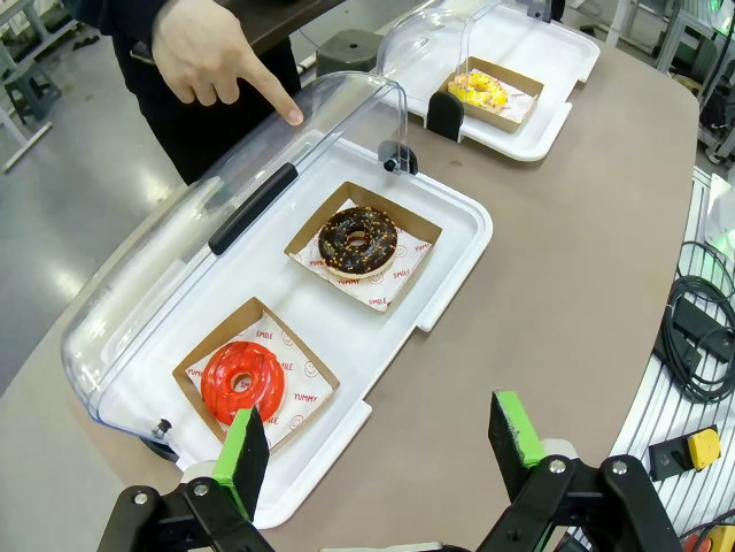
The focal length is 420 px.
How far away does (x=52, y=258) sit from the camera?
168.1 centimetres

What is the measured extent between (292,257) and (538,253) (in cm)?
30.6

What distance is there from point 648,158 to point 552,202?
0.24 meters

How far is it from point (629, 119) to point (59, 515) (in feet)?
3.64

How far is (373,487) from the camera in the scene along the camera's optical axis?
1.282ft

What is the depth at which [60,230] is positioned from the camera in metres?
1.75

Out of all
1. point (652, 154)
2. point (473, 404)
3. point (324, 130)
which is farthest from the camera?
point (652, 154)

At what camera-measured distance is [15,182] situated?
6.555ft

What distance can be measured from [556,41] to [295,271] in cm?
72.6

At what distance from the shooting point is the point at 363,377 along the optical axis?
433 millimetres

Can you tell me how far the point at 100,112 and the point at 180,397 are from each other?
265.8 cm

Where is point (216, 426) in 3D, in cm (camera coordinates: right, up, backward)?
(-15.8, -15.1, -39.9)

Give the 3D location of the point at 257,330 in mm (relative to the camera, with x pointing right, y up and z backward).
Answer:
(-125, -56, -463)

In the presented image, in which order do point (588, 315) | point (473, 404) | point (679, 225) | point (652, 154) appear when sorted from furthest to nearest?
point (652, 154)
point (679, 225)
point (588, 315)
point (473, 404)

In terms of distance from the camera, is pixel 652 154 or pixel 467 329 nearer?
pixel 467 329

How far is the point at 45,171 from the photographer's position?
199.5 centimetres

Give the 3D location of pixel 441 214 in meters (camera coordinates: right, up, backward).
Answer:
(0.095, 0.086, -0.521)

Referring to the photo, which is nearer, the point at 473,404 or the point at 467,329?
the point at 473,404

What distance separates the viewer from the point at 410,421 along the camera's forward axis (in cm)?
42.0

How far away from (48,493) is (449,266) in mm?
629

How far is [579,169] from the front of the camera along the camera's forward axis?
55.9 centimetres

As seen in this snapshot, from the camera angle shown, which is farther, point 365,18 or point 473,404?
point 365,18

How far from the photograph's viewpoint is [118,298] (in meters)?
0.31
